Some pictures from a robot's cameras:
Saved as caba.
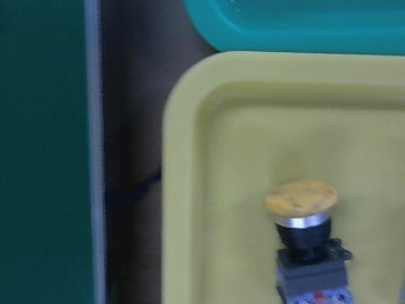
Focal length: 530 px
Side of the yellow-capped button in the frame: right.
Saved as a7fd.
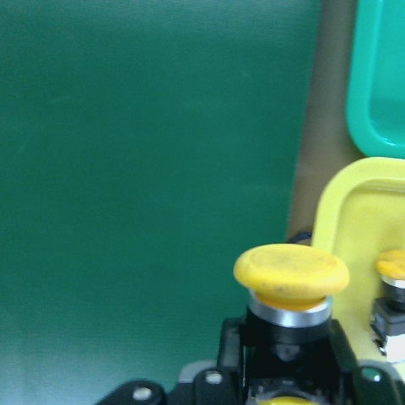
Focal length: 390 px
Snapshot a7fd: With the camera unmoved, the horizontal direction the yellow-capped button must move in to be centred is left.
